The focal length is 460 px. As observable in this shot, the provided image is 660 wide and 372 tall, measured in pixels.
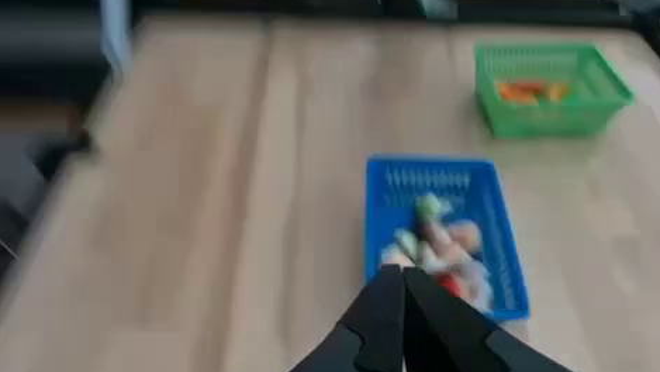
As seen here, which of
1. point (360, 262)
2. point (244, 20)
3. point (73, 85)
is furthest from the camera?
point (244, 20)

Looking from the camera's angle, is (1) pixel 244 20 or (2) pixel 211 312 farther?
(1) pixel 244 20

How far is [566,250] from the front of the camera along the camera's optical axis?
1.319ft

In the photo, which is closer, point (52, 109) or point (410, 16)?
point (52, 109)

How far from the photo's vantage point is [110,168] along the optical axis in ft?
1.50

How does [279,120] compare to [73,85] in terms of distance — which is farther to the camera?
[73,85]

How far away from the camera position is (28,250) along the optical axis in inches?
15.60

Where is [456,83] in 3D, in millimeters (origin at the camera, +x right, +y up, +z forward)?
(157, 125, 560)

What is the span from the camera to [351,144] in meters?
0.49

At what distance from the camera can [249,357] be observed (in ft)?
1.10

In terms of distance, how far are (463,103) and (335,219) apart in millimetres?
230

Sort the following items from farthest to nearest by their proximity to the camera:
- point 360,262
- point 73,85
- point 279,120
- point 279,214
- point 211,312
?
1. point 73,85
2. point 279,120
3. point 279,214
4. point 360,262
5. point 211,312

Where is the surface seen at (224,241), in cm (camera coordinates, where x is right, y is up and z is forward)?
(-9.1, -4.9, 40.4)

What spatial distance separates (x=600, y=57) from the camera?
0.52m

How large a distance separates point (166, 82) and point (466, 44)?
0.39m

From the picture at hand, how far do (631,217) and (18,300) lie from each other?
0.54 m

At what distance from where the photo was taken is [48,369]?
0.33m

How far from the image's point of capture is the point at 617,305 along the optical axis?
366mm

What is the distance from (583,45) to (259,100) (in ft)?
1.26

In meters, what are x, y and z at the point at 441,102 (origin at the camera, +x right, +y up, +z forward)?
(0.132, 0.098, 0.537)

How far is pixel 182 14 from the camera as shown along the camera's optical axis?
645 mm

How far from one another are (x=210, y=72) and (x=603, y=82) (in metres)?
0.46

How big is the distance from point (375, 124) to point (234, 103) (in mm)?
160
